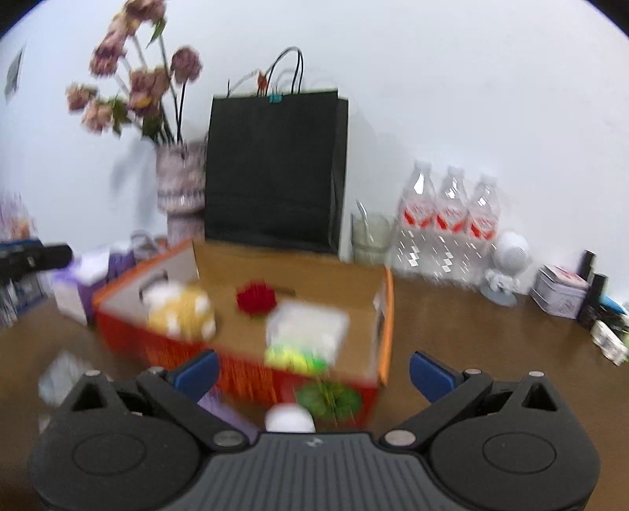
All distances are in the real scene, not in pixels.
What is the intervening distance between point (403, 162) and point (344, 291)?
0.914 ft

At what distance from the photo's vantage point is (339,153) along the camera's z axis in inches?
17.84

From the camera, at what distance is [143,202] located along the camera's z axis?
0.712 metres

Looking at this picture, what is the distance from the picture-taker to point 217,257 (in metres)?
0.463

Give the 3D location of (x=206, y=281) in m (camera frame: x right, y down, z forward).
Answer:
(-0.190, -0.004, 0.485)

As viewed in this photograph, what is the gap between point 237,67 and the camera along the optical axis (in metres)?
0.490

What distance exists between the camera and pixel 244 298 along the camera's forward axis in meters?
0.398

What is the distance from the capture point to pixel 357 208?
1.856 feet

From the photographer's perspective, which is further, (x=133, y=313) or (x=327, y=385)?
(x=133, y=313)

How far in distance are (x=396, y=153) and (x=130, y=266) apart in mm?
518

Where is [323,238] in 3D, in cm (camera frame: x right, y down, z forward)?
(1.4, -7.7, 48.7)

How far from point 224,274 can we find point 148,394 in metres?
0.419

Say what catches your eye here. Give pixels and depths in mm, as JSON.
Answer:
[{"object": "white packet", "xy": [309, 326], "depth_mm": 322}, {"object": "tin", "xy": [560, 291], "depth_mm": 427}, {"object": "white figurine", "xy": [507, 267], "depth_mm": 460}]

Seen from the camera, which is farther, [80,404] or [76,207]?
[76,207]

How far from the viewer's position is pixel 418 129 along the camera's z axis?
0.466 meters

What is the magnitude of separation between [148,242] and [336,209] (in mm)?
480

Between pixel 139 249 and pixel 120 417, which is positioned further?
pixel 139 249

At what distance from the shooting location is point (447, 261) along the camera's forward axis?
519 mm
